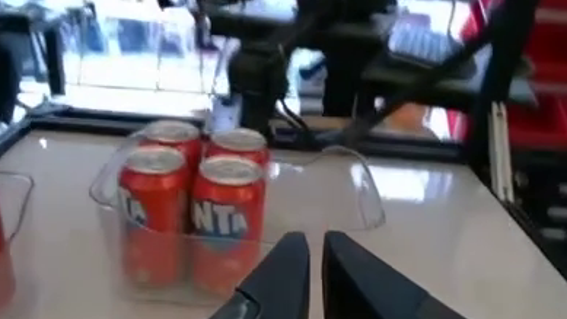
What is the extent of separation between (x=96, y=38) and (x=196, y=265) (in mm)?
3256

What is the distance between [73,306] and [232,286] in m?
0.147

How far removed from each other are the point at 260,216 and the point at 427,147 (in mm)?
482

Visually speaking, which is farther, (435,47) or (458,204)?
(435,47)

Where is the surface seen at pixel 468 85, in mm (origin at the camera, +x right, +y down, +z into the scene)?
(353, -142, 928)

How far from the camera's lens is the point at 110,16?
325.4 centimetres

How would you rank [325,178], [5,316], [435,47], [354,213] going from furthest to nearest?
[435,47]
[325,178]
[354,213]
[5,316]

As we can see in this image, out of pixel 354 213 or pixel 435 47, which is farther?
pixel 435 47

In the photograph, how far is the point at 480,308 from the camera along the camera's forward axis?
0.481 meters

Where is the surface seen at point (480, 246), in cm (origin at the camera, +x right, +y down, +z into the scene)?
(23.9, 10.7, 58.4)

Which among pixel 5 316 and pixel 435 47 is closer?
pixel 5 316

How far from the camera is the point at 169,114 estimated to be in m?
0.839

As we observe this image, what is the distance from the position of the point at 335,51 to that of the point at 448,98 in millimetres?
245

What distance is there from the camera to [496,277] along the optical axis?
0.530m

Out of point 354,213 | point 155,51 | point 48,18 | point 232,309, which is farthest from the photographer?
point 155,51

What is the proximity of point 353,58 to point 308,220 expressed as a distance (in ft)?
1.735

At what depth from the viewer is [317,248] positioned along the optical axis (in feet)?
1.791

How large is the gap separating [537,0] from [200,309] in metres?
0.644

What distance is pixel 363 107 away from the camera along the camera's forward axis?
1052mm

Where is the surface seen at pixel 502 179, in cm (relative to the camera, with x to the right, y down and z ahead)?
(32.9, 3.1, 73.0)

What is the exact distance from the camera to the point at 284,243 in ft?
0.321

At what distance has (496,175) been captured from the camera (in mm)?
738

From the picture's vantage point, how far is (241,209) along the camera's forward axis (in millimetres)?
406
